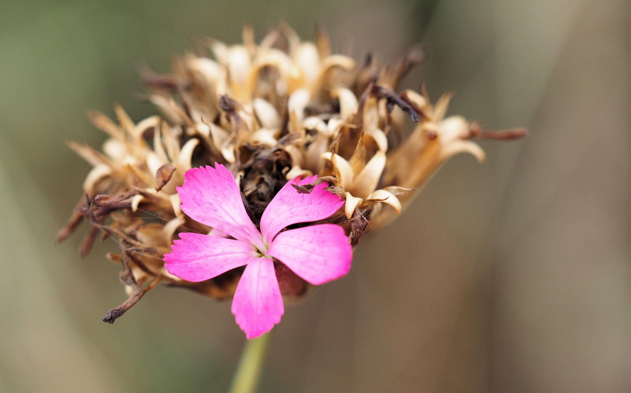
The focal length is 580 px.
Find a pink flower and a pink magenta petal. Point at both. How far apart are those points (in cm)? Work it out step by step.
Pink flower: at (257, 246), depth ≈ 6.0 cm
Pink magenta petal: at (205, 256), depth ≈ 5.8 cm
Offset in the image plane ≈ 0.5 cm
Depth offset = 6.0 - 5.8 = 0.2 cm
Total distance = sqrt(offset in the image plane^2 + depth offset^2) = sqrt(0.5^2 + 0.2^2) = 0.5 cm
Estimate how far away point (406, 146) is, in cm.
8.2
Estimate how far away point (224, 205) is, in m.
0.060
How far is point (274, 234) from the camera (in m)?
0.059
